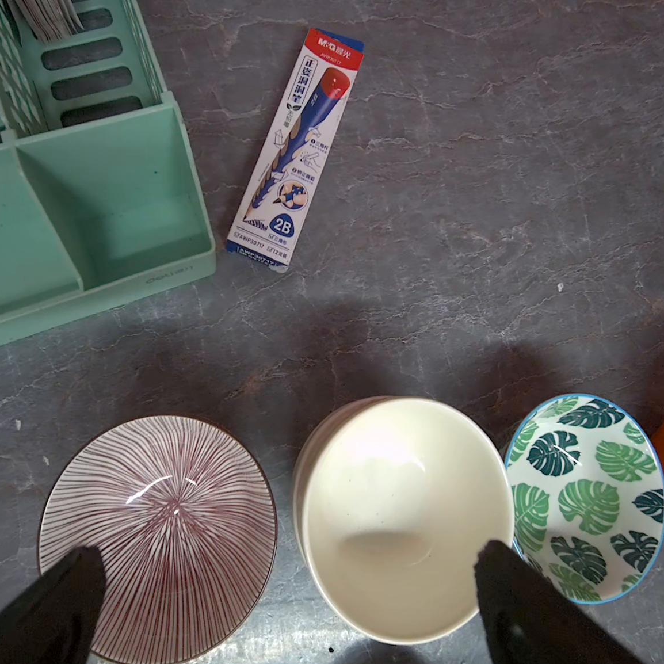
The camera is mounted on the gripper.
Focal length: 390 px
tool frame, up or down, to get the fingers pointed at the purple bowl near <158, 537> Down
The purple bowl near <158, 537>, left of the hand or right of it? Left
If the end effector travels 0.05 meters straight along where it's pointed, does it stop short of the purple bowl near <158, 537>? Yes
